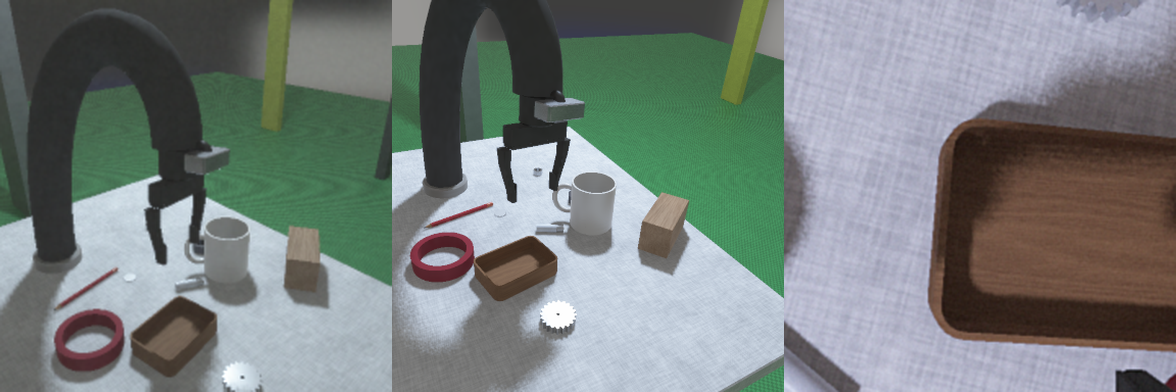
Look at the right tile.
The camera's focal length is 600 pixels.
| the tray @ <1084, 238> depth (from camera) | 10.0 inches |
| the surface at <1091, 167> depth | 10.1 inches |
| depth to the surface at <790, 290> | 9.3 inches |
| straight-line distance the tray @ <1084, 238> to the surface at <790, 290> | 4.8 inches |
| the battery @ <795, 373> or the surface at <1091, 121> nearer camera | The battery @ <795, 373> |
| camera-to-surface at <923, 385> distance | 9.6 inches |
| dist the surface at <931, 197> to the battery @ <795, 373> | 3.4 inches |
| depth at the surface at <901, 61> | 9.8 inches |
